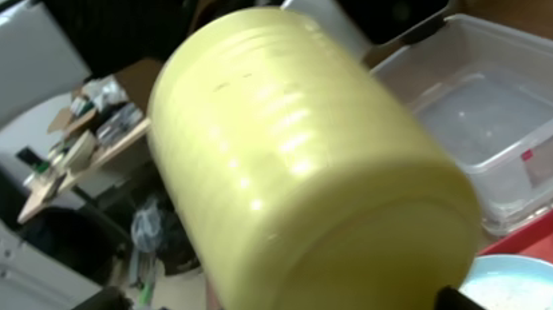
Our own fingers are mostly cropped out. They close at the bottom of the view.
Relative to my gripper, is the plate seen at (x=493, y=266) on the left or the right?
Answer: Right.
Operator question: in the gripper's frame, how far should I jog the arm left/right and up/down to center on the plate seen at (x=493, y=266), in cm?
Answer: Right by 21.8 cm, then down by 22.4 cm.
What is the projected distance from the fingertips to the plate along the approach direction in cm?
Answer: 28.4 cm.
